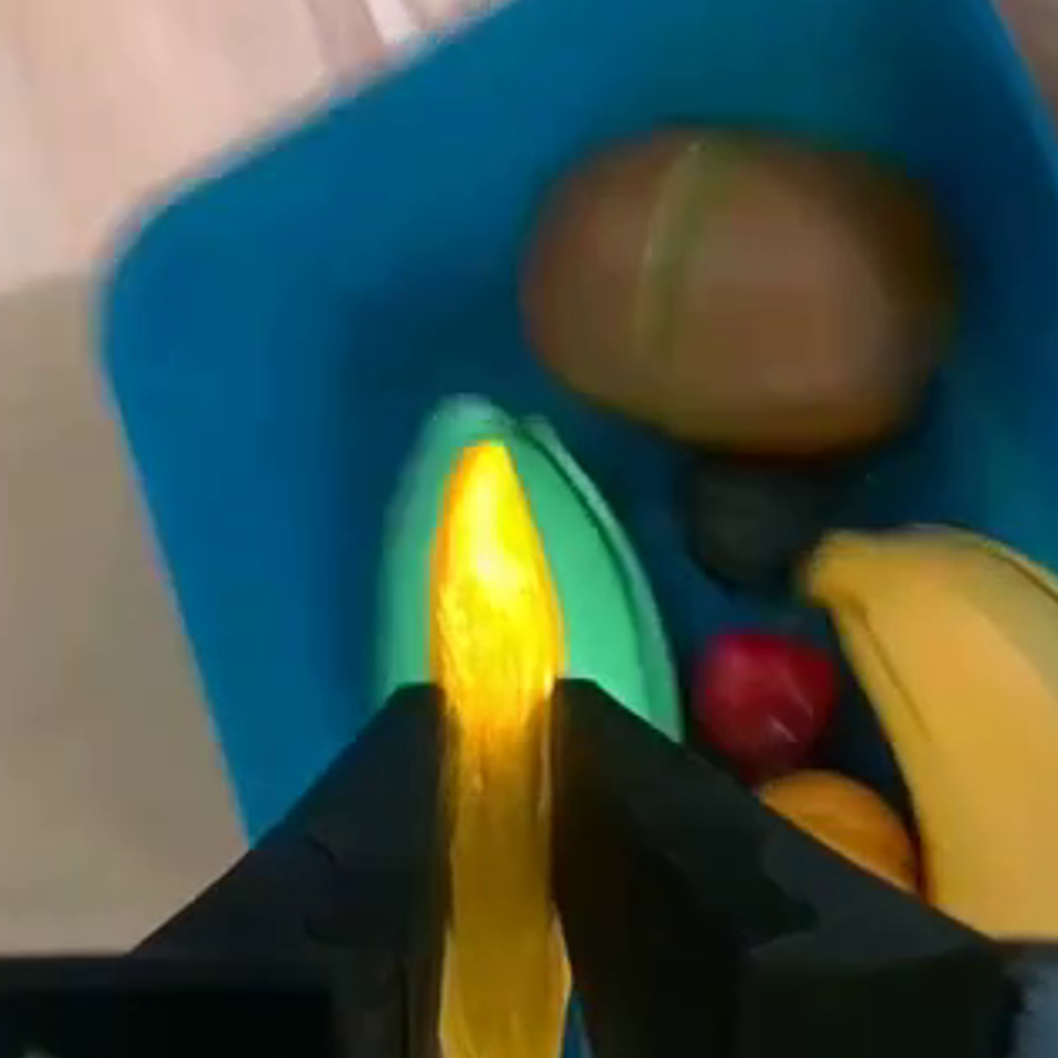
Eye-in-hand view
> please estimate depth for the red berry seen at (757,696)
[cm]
16.9
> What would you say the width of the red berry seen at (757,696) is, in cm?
2.2
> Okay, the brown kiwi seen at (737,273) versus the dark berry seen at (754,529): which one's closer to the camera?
brown kiwi
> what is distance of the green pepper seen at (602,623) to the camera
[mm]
167
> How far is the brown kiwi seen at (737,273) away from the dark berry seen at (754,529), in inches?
1.7
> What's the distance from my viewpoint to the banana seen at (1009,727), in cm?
14.7
